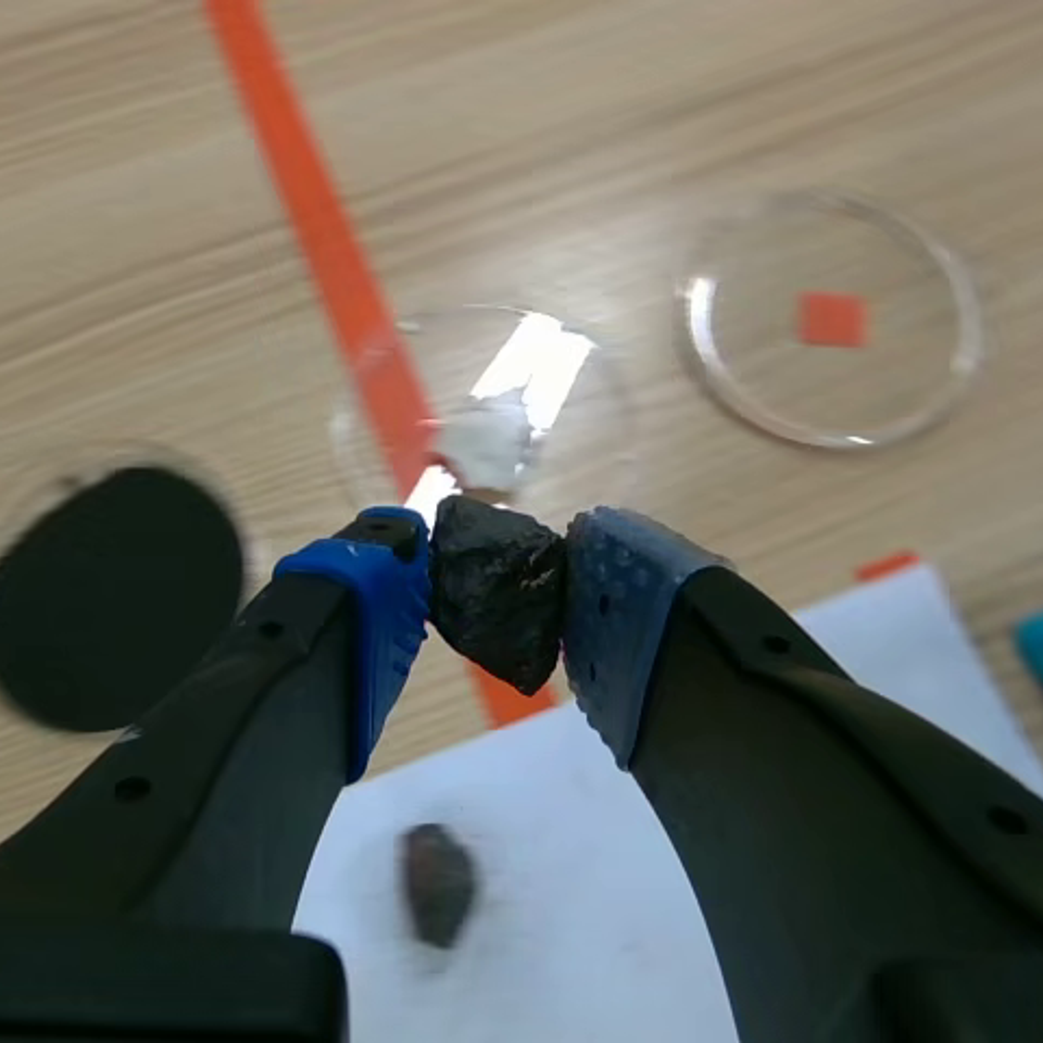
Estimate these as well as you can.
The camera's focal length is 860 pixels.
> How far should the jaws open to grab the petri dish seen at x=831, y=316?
About 9.4 cm
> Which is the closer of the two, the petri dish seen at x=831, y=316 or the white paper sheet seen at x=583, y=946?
The white paper sheet
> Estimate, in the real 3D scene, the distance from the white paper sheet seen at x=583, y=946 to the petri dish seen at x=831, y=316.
About 20.7 cm
